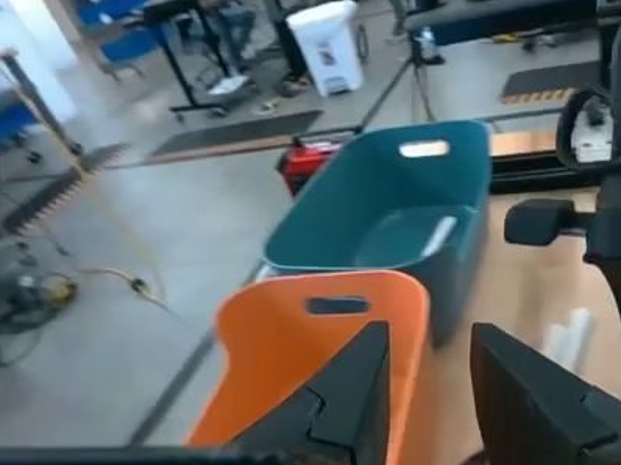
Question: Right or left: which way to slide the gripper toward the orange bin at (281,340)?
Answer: Left

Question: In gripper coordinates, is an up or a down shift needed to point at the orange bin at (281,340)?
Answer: Down

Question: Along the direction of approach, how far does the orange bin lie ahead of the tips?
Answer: 30.1 centimeters

